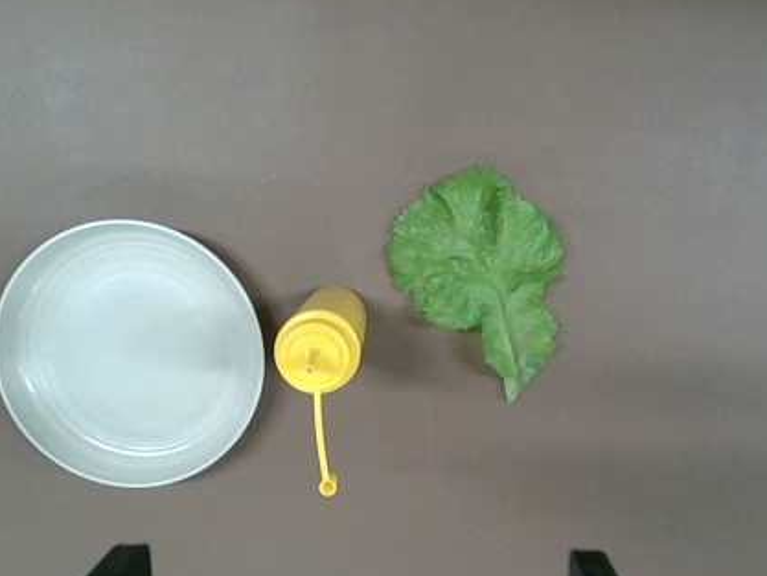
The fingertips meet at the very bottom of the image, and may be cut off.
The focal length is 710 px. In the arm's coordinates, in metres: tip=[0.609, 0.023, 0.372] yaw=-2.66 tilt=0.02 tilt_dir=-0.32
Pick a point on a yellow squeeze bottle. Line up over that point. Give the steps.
Yellow squeeze bottle: pixel (320, 341)
Going straight down, the gripper lands at: (399, 334)
Gap right in the image: about -0.039 m
Gap up in the image: about 0.019 m
Image right, in the arm's axes = (cos(yaw), sin(yaw)) = (cos(-2.66), sin(-2.66)) = (-0.886, -0.463)
Image up, in the arm's axes = (-sin(yaw), cos(yaw)) = (0.463, -0.886)
Move = gap right * image right + gap up * image up = -0.039 * (-0.886, -0.463) + 0.019 * (0.463, -0.886) = (0.043, 0.001) m
Goal = tip + move = (0.609, 0.023) + (0.043, 0.001) = (0.652, 0.024) m
Length of the move = sqrt(0.043^2 + 0.001^2) = 0.043 m
Already lined up (within 0.02 m)? 0.043 >= 0.02, so no
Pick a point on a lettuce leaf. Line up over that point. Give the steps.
Lettuce leaf: pixel (475, 256)
Going straight down, the gripper lands at: (399, 334)
Gap right in the image: about 0.055 m
Gap up in the image: about 0.058 m
Image right, in the arm's axes = (cos(yaw), sin(yaw)) = (cos(-2.66), sin(-2.66)) = (-0.886, -0.463)
Image up, in the arm's axes = (-sin(yaw), cos(yaw)) = (0.463, -0.886)
Move = gap right * image right + gap up * image up = 0.055 * (-0.886, -0.463) + 0.058 * (0.463, -0.886) = (-0.022, -0.077) m
Goal = tip + move = (0.609, 0.023) + (-0.022, -0.077) = (0.587, -0.054) m
Length of the move = sqrt((-0.022)^2 + (-0.077)^2) = 0.080 m
Already lined up (within 0.02 m)? 0.080 >= 0.02, so no
